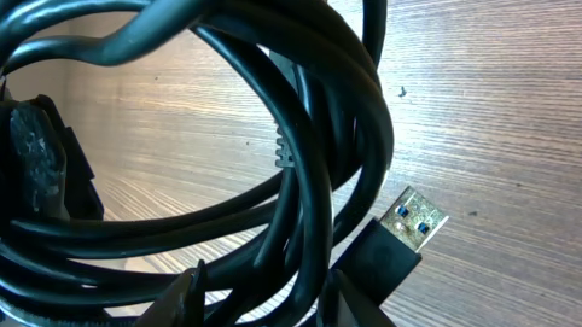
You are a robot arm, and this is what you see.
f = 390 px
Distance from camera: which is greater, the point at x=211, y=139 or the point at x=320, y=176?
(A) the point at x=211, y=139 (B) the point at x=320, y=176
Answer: (A)
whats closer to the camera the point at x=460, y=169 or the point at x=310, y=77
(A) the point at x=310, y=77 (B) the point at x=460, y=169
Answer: (A)
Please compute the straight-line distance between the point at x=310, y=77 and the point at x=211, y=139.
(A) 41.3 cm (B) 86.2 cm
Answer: (A)
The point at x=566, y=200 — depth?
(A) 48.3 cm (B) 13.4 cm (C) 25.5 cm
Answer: (C)
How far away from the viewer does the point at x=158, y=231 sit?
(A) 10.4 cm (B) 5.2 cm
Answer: (A)
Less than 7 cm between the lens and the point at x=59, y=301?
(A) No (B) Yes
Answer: (A)
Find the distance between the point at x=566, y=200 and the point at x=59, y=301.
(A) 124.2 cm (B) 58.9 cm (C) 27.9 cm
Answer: (C)
